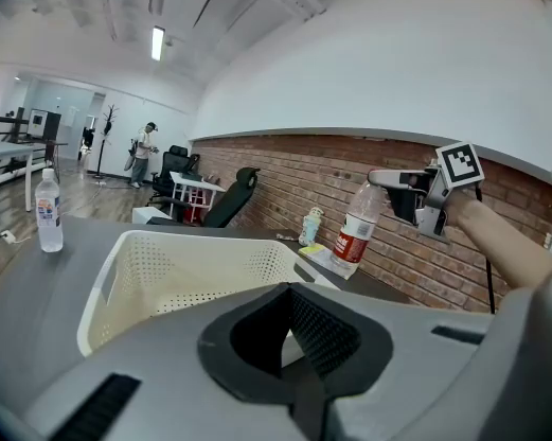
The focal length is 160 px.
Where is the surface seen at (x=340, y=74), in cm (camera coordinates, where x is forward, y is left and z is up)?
(70.0, -38.4, 88.0)

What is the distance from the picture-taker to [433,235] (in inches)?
7.71

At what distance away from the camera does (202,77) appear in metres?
3.136

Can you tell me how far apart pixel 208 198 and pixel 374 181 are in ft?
6.438

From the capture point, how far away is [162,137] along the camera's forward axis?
3.507 metres

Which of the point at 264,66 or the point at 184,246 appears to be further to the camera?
the point at 264,66

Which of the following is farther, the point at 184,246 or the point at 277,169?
the point at 277,169

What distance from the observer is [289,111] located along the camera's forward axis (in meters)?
1.005

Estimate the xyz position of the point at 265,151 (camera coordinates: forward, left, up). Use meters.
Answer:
(1.405, 0.104, 0.644)

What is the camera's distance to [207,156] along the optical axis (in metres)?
2.715

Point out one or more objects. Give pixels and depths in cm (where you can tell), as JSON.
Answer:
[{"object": "bottle", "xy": [354, 239], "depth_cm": 29.8}, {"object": "box", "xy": [114, 265]}]

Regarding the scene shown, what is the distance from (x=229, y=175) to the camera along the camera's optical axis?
191.6cm

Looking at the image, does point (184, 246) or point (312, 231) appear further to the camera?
point (312, 231)

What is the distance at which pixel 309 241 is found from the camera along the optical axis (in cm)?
86.2

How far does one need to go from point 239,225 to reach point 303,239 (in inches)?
36.48

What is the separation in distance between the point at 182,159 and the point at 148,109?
2224 millimetres

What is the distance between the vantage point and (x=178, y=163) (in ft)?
8.888

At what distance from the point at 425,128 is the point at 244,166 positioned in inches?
61.95
